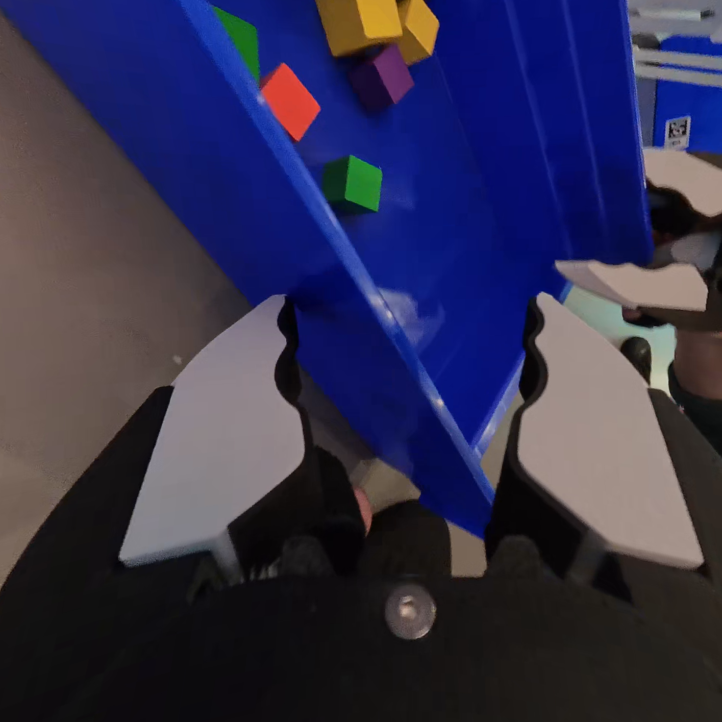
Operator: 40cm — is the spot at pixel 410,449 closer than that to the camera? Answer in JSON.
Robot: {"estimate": true}
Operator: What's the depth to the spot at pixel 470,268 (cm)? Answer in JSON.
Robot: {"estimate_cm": 28.0}
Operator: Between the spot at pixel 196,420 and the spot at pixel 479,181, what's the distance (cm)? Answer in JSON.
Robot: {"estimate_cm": 26.3}
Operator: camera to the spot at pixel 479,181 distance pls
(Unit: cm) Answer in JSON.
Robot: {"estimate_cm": 27.5}
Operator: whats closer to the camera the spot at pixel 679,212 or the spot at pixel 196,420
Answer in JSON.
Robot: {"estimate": "spot at pixel 196,420"}
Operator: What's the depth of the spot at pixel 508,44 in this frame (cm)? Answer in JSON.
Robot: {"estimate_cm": 20.3}
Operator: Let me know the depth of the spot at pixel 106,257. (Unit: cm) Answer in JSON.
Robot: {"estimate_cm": 14.9}
